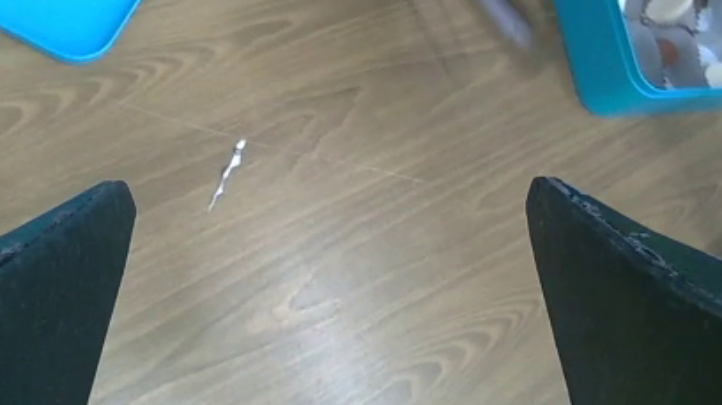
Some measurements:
whats the distance to the small silvery scrap seen at 229,170 from the gripper fingers Answer: 27.2 cm.
So is the teal compartmented box seen at 581,20 left of the fingers, or right of them? Answer: Right.
Along the gripper's pointing direction, would the teal compartmented box seen at 581,20 lie beyond a 50 cm advance? Reply YES or NO. Answer: NO.
